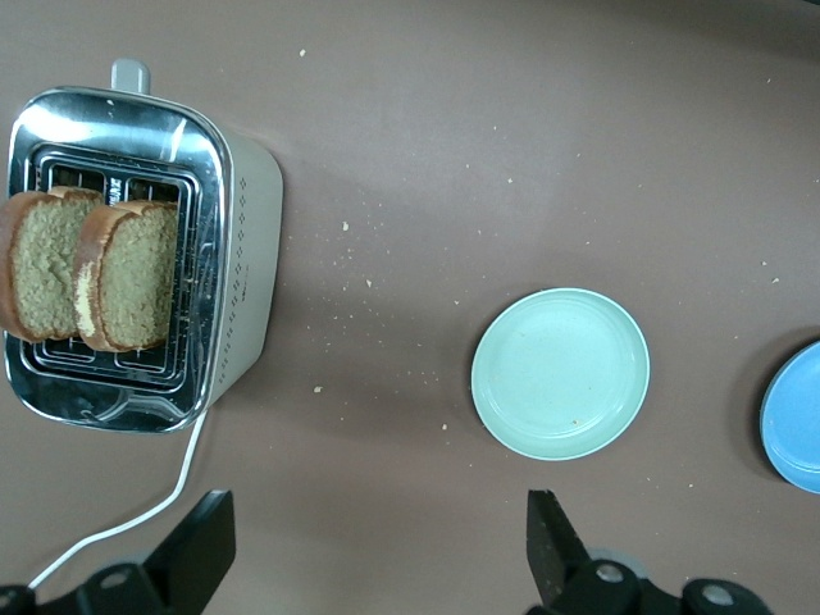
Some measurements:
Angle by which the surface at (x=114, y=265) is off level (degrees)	77°
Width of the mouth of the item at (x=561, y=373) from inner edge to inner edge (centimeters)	18.7 centimetres
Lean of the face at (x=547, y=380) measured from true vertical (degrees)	89°
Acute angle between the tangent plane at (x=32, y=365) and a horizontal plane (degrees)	4°
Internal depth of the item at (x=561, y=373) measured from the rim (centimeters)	1.3 centimetres
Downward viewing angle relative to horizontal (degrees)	80°
